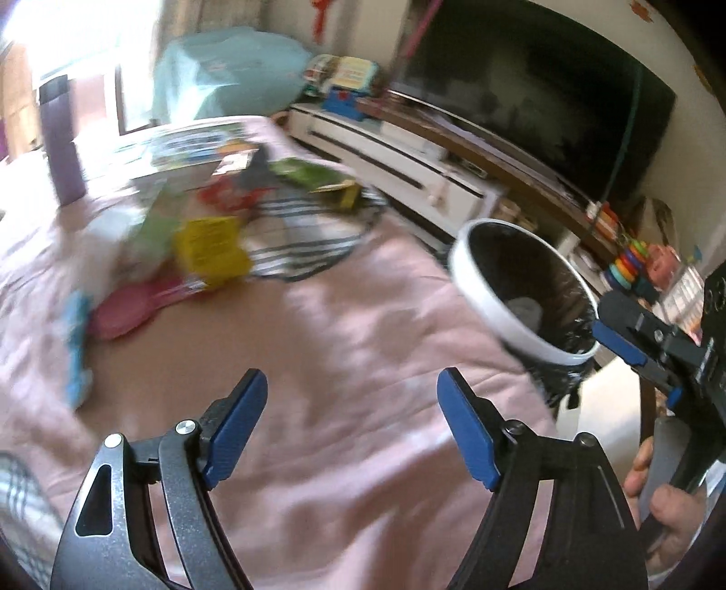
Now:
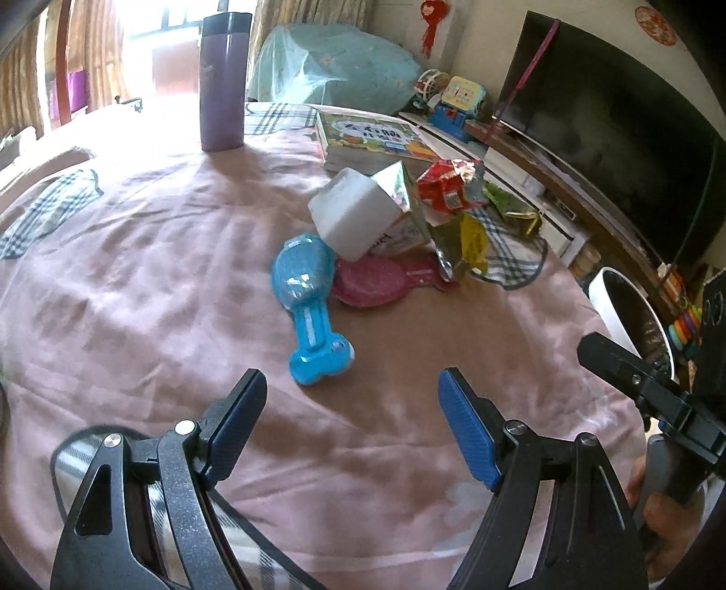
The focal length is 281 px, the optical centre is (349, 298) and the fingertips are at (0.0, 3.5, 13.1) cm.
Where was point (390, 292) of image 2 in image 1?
[134, 319]
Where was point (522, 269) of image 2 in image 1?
[327, 250]
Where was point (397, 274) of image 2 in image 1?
[139, 300]
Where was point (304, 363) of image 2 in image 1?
[70, 393]
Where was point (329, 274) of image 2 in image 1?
[82, 317]
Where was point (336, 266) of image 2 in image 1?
[92, 307]
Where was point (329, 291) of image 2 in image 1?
[82, 332]
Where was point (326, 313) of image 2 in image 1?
[79, 352]
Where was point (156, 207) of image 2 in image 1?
[15, 277]
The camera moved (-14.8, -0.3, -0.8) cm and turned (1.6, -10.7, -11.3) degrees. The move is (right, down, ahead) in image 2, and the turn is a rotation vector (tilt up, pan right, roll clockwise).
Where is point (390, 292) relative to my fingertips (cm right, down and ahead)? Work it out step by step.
Same point in image 1: (134, 319)
Lens distortion: too large to triangulate
Depth ≈ 18.5 cm
Right of the camera = (x - centre x) · depth / focal length = (390 - 349) · 18.5 / 281 = 2.7 cm
Down from the camera = (y - centre y) · depth / focal length = (292 - 298) · 18.5 / 281 = -0.4 cm
Offset = (right, down, depth) - fingertips = (2.7, -0.4, 18.5) - (0.0, 3.5, 13.1) = (2.7, -3.9, 5.4) cm
Would the fingertips close on that exact spot? no
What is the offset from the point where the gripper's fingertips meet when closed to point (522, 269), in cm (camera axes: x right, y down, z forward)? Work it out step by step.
Same point in image 1: (327, 250)
Lens distortion: too large to triangulate
Depth ≈ 25.4 cm
Right of the camera ≈ 18.3 cm
Down from the camera ≈ -3.1 cm
Offset = (right, down, depth) - fingertips = (18.3, -3.1, 25.4) - (0.0, 3.5, 13.1) = (18.3, -6.6, 12.3) cm
Would the fingertips close on that exact spot? no
